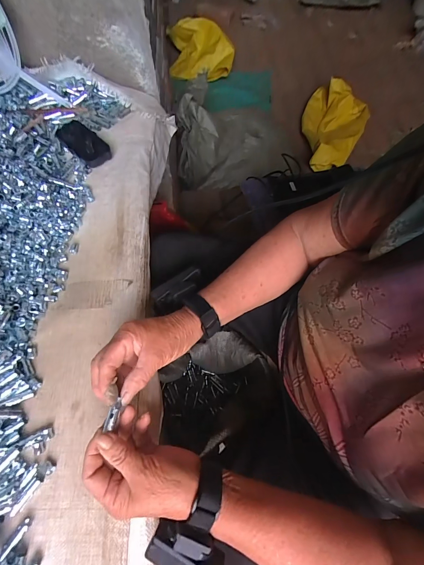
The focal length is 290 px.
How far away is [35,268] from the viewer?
42.1 cm

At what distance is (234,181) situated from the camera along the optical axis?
1.221 metres

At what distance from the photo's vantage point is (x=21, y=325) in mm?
383

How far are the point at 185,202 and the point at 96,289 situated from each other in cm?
87.4

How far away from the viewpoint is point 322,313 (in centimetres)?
32.9

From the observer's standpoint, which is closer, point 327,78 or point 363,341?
point 363,341

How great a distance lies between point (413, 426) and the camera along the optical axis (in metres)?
0.246

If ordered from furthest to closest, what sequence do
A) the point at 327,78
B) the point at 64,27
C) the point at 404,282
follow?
1. the point at 327,78
2. the point at 64,27
3. the point at 404,282

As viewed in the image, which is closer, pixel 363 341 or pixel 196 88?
pixel 363 341

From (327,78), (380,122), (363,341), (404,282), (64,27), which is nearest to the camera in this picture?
(404,282)

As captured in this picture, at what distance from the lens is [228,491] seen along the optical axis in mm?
282

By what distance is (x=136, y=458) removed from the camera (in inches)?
10.71

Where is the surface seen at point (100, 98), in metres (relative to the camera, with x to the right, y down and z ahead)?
(-0.216, -0.358, 0.554)

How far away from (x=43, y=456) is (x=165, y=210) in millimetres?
544

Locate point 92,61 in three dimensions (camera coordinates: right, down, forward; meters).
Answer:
(-0.224, -0.416, 0.538)

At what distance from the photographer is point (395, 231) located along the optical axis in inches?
10.02

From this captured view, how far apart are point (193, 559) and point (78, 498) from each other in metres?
0.151

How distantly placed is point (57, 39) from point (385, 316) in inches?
27.03

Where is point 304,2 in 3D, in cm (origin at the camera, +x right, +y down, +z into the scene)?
(58.6, -178.2, 181.7)

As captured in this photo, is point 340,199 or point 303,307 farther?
point 303,307

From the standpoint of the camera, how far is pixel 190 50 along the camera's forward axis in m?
1.659

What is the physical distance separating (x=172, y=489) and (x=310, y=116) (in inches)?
63.49

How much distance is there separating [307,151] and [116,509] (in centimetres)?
146.5
